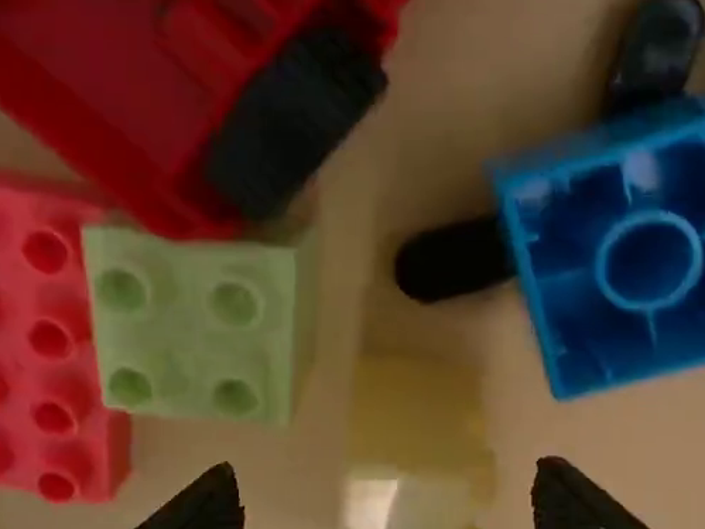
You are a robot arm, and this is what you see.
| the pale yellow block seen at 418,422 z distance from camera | 0.091 metres |
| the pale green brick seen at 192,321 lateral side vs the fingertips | Left |
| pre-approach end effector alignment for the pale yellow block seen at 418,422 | Right by 0.005 metres / up by 0.013 metres |
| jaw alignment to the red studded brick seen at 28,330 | Left by 0.065 metres / up by 0.023 metres |
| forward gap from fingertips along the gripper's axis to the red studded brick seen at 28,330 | 0.015 metres |
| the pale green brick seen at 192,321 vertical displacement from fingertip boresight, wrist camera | Up by 0.030 metres |
